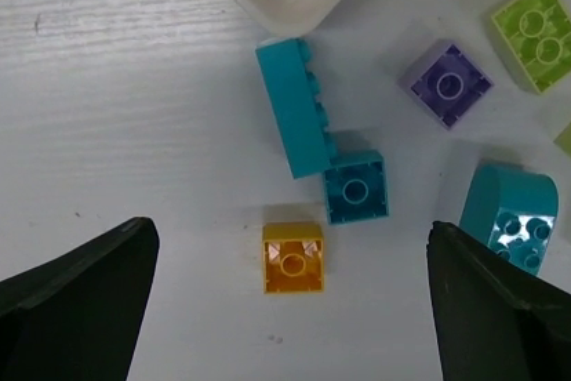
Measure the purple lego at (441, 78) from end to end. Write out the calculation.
Physical size ≈ 3.4 cm
Opposite edges: (420, 57), (469, 106)
Size in the image = √((469 − 420)² + (106 − 57)²) = 69 px
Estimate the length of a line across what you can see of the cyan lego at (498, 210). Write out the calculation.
Physical size ≈ 4.6 cm
Opposite edges: (467, 200), (552, 229)
Size in the image = √((552 − 467)² + (229 − 200)²) = 90 px
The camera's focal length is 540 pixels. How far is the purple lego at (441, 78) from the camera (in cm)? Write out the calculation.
Depth = focal length × physical size ÷ size in the image = 540 × 3.4 ÷ 69 = 26.6 cm
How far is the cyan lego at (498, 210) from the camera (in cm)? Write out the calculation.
Depth = focal length × physical size ÷ size in the image = 540 × 4.6 ÷ 90 = 27.6 cm
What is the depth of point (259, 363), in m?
0.321
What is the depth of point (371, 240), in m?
0.304
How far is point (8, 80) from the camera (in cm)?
26.6
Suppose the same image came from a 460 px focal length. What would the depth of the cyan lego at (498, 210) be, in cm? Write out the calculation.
Depth = focal length × physical size ÷ size in the image = 460 × 4.6 ÷ 90 = 23.5 cm
